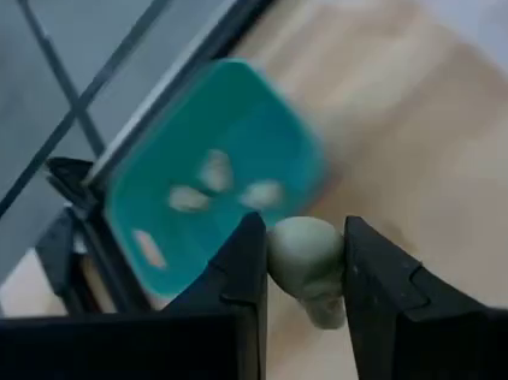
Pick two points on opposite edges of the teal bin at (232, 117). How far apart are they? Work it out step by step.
Real size ≈ 16.0 cm
Edges: (121, 249), (290, 109)
Size in the image = sqrt((290 - 121)^2 + (249 - 109)^2) = 219 px
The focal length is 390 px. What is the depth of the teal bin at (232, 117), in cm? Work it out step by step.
Distance from the camera = focal length * real size / size in the image = 390 * 16.0 / 219 = 28.5 cm
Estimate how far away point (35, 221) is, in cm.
179.5
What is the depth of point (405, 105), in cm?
25.6
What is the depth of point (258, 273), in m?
0.07
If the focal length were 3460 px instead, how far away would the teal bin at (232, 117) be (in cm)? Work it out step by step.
Distance from the camera = focal length * real size / size in the image = 3460 * 16.0 / 219 = 252.8 cm
